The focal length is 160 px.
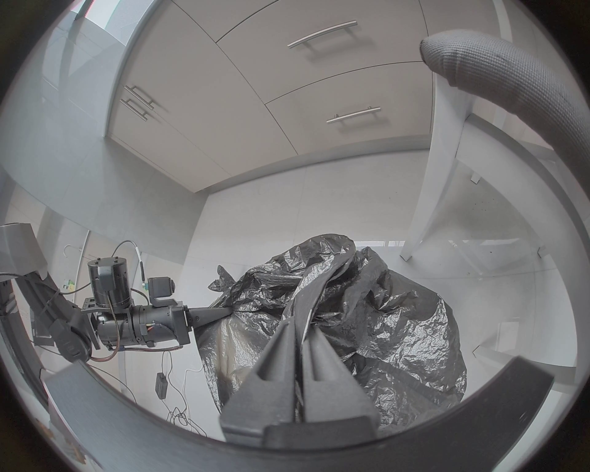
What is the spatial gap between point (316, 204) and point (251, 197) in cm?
37.2

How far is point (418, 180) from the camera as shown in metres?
0.42

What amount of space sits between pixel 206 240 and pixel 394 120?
3.262 ft

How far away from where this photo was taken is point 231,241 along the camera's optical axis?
727 mm

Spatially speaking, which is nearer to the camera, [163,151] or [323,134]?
[323,134]

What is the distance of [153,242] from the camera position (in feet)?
2.36

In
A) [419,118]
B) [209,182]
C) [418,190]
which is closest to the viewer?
[419,118]

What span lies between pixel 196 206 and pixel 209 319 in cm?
98.5

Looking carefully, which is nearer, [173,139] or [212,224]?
[173,139]

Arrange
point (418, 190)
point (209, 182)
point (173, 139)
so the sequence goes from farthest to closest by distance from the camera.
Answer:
1. point (209, 182)
2. point (173, 139)
3. point (418, 190)

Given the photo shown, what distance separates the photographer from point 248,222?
71.8cm

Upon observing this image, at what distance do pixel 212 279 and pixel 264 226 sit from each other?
370mm

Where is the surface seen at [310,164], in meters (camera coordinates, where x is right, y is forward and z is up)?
(0.073, 0.666, 0.315)

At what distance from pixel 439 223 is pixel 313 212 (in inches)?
16.12

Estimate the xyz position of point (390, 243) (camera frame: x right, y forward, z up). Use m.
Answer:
(0.269, 0.406, -0.021)

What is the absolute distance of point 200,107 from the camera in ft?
1.25

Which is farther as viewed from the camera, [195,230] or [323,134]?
[195,230]

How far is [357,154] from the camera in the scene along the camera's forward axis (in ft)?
1.83

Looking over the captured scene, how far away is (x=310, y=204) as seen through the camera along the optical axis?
58.6cm

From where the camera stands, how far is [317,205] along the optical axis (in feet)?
1.87

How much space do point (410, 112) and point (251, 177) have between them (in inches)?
29.89

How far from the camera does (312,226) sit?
54.7 cm

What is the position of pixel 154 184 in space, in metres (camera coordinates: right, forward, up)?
(-0.804, 0.707, 0.295)
